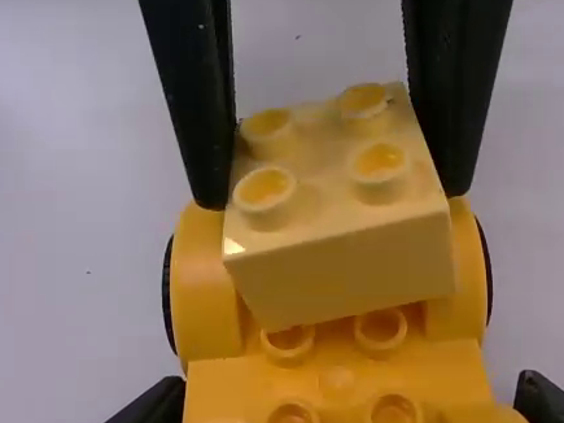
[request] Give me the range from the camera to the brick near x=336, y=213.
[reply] 7.5 centimeters
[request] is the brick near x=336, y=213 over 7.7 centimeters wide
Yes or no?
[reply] No
